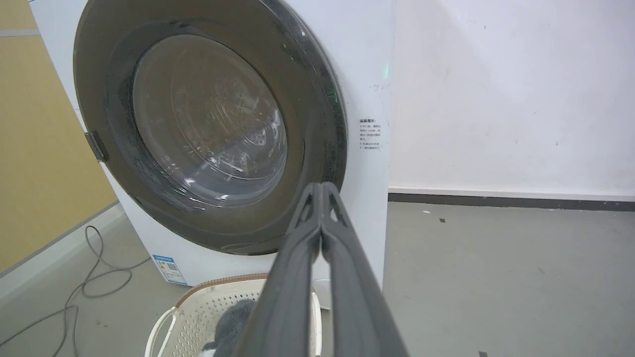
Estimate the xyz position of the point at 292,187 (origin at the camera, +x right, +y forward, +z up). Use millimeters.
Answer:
(-40, 398, -18)

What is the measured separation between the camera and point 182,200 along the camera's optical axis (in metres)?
0.492

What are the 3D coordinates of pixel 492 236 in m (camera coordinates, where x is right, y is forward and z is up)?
(0.571, 0.777, -0.196)

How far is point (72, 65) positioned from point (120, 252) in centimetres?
74.3

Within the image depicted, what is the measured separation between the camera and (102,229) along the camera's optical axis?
3.331ft

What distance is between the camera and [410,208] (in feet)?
3.105

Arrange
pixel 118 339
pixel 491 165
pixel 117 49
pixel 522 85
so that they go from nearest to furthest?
pixel 117 49 < pixel 118 339 < pixel 522 85 < pixel 491 165

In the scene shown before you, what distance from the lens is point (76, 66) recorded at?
1.230ft

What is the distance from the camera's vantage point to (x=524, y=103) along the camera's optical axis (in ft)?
2.385

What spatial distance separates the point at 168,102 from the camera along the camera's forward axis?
0.447m

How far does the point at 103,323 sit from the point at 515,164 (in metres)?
1.353

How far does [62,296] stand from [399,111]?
48.95 inches

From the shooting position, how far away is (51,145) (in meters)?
0.839

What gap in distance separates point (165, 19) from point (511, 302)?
90.3 cm

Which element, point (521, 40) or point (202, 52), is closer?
point (202, 52)

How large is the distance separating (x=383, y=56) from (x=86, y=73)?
0.467 metres

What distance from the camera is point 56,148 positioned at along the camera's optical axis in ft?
2.800

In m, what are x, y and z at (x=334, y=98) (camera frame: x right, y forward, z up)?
(0.021, 0.296, 0.096)

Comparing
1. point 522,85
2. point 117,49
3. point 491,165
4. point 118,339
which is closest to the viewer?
point 117,49

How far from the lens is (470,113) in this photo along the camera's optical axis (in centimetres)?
77.1

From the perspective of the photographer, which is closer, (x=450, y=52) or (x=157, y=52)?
(x=157, y=52)

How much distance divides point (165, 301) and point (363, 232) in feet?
2.059

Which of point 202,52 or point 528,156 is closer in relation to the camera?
point 202,52
